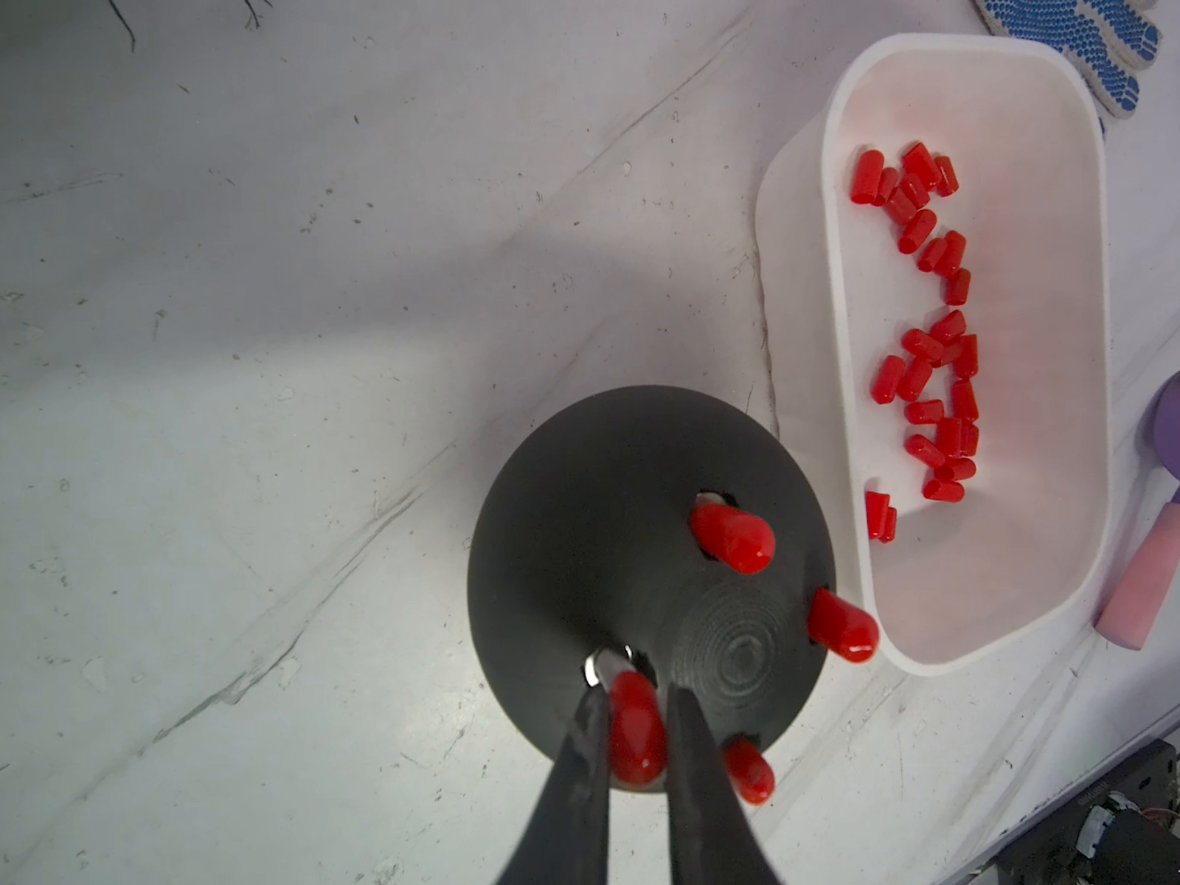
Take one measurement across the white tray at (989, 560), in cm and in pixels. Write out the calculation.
True size ≈ 16.7 cm
Edges: (771, 357), (1106, 351)
Apparent size = √((1106 - 771)² + (357 - 351)²) = 335 px
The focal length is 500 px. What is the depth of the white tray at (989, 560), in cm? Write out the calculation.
Distance = focal length · true size / apparent size = 500 · 16.7 / 335 = 24.9 cm
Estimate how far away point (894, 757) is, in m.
0.31
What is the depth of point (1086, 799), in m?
0.38
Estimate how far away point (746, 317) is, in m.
0.24
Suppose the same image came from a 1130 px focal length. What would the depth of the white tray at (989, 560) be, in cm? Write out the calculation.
Distance = focal length · true size / apparent size = 1130 · 16.7 / 335 = 56.3 cm
